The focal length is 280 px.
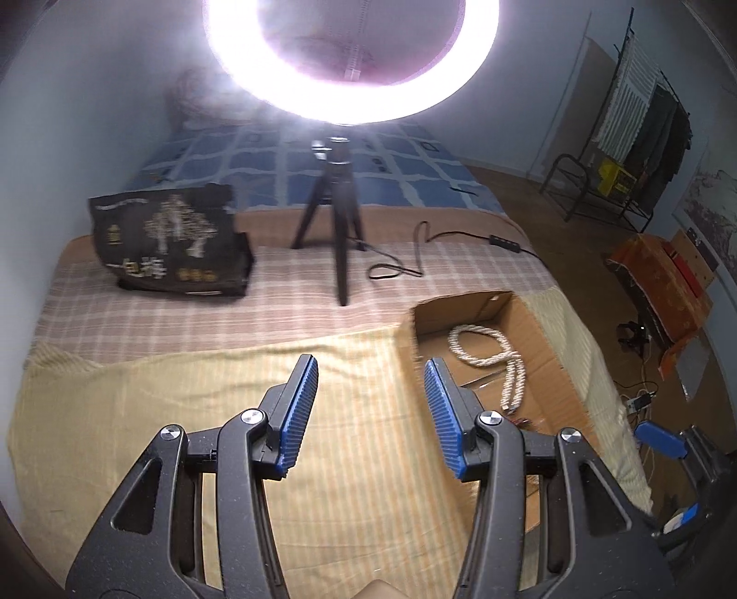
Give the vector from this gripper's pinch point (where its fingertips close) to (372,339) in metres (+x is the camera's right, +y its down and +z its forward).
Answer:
(0.005, 0.023, 0.203)

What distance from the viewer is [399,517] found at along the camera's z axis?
0.676 feet

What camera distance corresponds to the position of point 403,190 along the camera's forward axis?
620 millimetres

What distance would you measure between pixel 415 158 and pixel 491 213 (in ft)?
1.04

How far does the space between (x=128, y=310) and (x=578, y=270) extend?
1.67 meters

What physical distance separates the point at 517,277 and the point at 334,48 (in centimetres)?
45.0

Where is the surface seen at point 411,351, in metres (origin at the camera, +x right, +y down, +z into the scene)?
(0.040, 0.057, 0.264)

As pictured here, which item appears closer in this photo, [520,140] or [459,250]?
[459,250]

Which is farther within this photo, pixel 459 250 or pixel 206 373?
pixel 459 250

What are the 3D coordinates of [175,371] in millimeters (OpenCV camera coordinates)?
(-218, 90, 257)

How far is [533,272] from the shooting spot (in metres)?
0.48

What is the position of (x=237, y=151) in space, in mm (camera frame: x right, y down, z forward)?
(-360, -383, 652)

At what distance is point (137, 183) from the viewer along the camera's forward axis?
0.53m

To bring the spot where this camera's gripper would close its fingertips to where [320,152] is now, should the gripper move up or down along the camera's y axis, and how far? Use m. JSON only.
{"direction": "up", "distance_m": 0.181}

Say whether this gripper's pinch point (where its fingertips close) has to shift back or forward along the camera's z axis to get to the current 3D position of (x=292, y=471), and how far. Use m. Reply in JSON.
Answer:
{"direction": "forward", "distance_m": 0.092}

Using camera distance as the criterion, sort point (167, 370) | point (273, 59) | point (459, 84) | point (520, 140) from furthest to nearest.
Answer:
1. point (520, 140)
2. point (167, 370)
3. point (459, 84)
4. point (273, 59)

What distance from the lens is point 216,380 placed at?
10.41 inches

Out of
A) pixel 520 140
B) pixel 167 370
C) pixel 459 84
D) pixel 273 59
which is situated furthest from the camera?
pixel 520 140

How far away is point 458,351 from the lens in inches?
12.74

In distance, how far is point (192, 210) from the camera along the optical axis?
26.0cm

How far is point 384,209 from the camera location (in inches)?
20.54

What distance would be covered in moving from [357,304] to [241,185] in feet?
1.28

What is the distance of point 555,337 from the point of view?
0.38 m

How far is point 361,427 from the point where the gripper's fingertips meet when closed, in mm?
169

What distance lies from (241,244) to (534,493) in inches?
17.86

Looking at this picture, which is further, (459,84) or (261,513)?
(459,84)

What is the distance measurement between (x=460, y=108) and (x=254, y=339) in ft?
5.70
